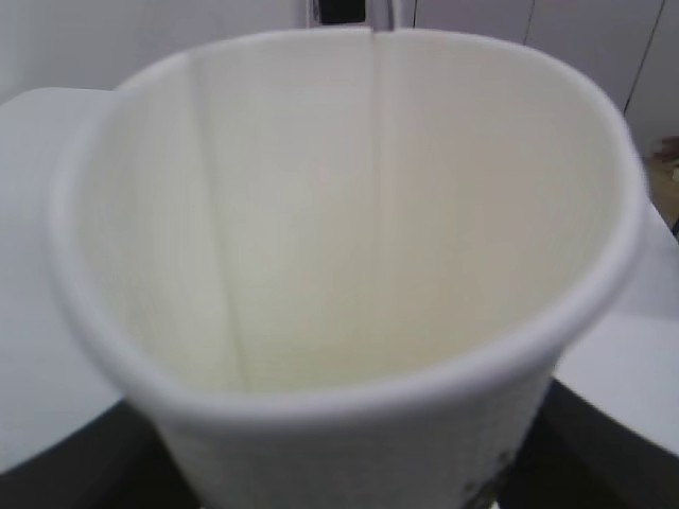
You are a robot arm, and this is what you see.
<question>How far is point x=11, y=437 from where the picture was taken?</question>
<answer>About 21.8cm</answer>
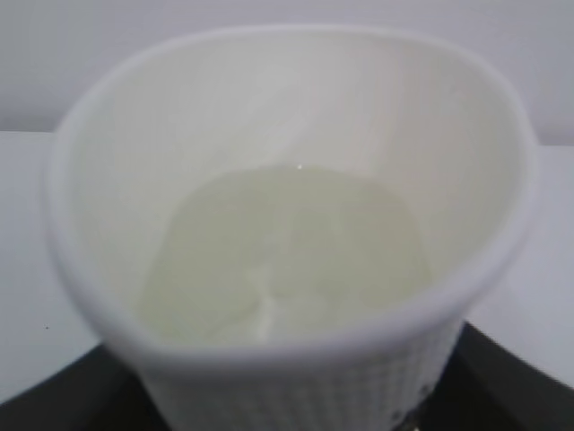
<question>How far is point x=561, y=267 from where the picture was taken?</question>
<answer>About 21.5cm</answer>
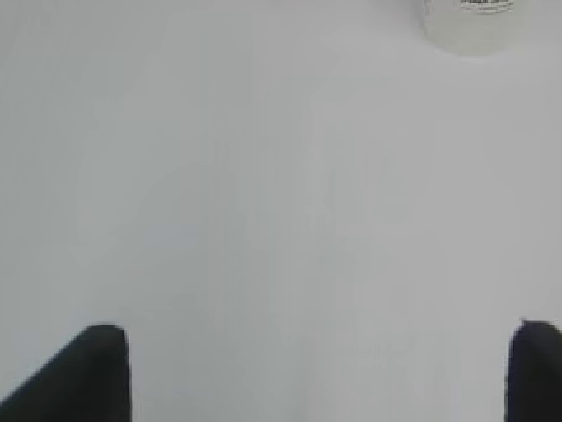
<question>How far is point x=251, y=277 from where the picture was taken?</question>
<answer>About 40.3cm</answer>
